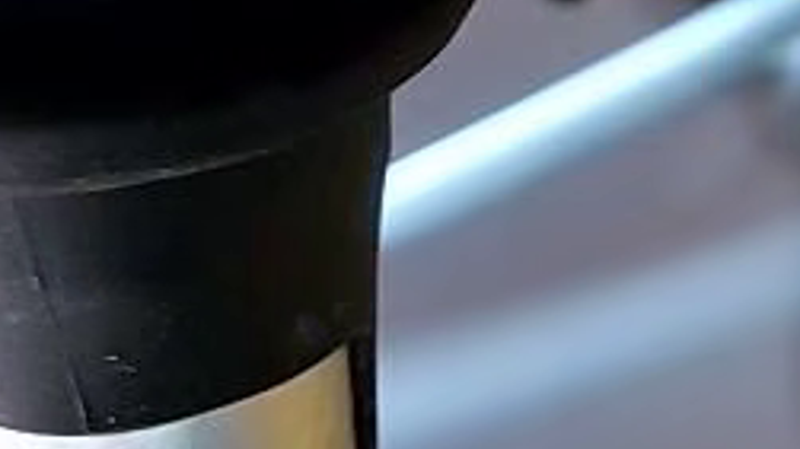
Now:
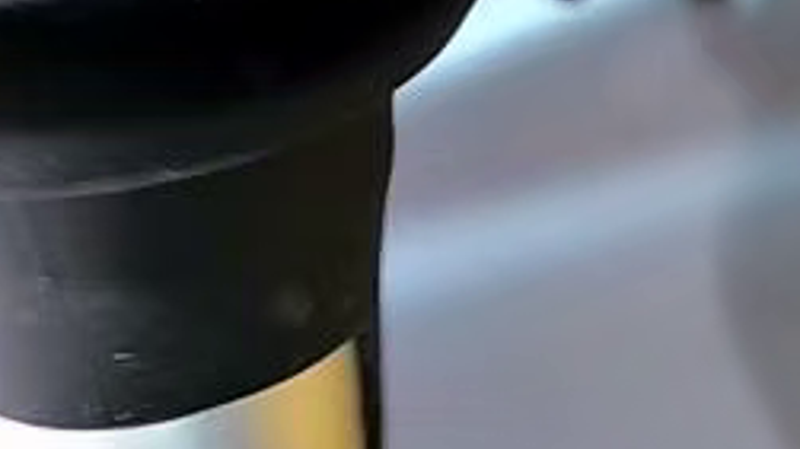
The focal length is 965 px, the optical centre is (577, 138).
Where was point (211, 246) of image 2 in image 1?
on the gripper
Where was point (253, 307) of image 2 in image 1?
on the gripper
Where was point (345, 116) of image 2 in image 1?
on the gripper
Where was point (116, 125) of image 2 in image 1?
on the gripper
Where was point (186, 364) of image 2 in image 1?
on the gripper
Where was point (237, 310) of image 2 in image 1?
on the gripper
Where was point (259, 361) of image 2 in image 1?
on the gripper
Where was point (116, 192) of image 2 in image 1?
on the gripper
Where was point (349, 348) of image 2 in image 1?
on the gripper
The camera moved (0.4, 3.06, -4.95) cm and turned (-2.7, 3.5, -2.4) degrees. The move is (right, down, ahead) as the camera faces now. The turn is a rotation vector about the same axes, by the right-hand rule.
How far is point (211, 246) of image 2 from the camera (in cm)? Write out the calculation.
In image 1: it moves with the camera, so can't triangulate
Estimated depth ~ 6.8 cm
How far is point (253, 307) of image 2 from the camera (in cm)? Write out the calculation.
In image 1: it moves with the camera, so can't triangulate
Estimated depth ~ 7.2 cm
